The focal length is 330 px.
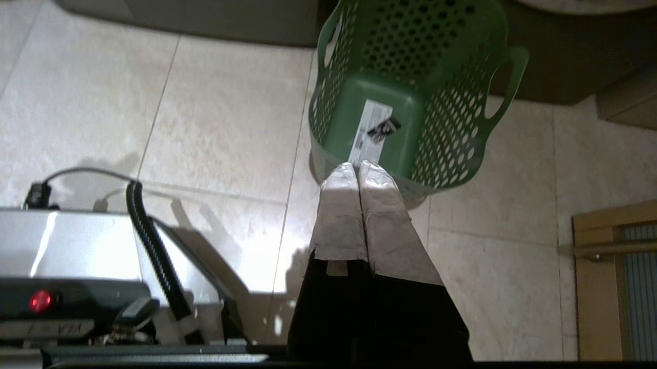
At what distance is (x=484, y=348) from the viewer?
746 mm

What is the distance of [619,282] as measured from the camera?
27.72 inches

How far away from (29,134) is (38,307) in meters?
0.512

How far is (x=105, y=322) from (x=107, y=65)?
635 millimetres

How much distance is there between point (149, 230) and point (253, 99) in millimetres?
458

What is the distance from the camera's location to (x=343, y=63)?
0.740 m

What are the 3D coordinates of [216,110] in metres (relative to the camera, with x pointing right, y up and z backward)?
(-0.273, 0.179, -0.804)

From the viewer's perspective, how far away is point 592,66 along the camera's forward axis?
2.455 feet

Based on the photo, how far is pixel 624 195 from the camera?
879 mm

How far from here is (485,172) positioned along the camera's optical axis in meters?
0.843

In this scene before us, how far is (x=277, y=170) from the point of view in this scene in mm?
786

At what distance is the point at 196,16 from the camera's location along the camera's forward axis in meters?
0.765

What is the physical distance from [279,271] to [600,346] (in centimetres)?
73.1

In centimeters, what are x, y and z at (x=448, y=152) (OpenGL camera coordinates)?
(22.6, 6.1, -62.8)

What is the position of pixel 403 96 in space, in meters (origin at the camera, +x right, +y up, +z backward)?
(0.194, 0.229, -0.863)

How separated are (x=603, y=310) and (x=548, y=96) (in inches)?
21.17

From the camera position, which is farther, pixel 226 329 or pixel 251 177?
pixel 251 177

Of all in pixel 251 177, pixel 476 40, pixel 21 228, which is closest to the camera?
pixel 21 228

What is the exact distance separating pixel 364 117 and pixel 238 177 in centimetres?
34.6

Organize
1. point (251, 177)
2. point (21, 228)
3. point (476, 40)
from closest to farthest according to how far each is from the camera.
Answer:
point (21, 228) < point (476, 40) < point (251, 177)

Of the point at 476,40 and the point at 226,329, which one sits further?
the point at 476,40

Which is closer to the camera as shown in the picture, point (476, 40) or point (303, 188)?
point (476, 40)

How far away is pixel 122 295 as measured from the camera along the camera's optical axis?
45.9 cm
